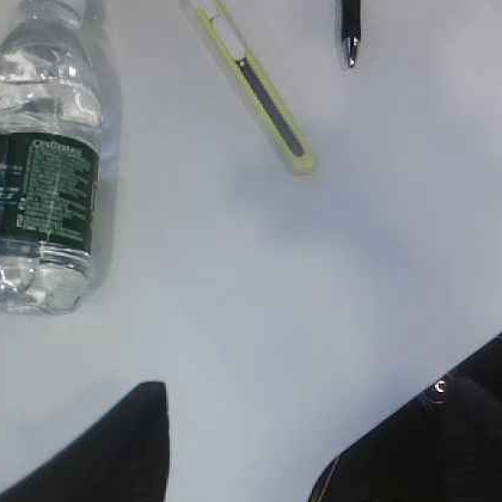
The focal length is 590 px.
### Suppose the bottle located at x=30, y=179 and the knife located at x=257, y=90 trade spots. Would the bottle located at x=30, y=179 then be the one farther right in the image?
(1) yes (2) no
(1) yes

### With y pointing up, when moving the mouse from the bottle located at x=30, y=179 to the knife located at x=257, y=90, is the vertical offset negative or positive?
(1) positive (2) negative
(1) positive

### Someone named the side of the knife located at x=257, y=90 that the bottle located at x=30, y=179 is on and got it wrong. Which side did they name, right or left?
(1) right (2) left
(1) right

